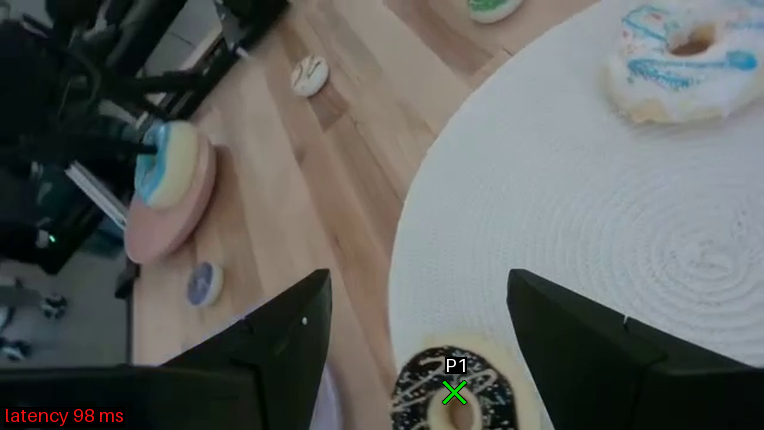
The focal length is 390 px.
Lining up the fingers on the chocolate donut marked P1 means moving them 3 cm right and 10 cm down.
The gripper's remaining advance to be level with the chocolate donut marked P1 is 7 cm.
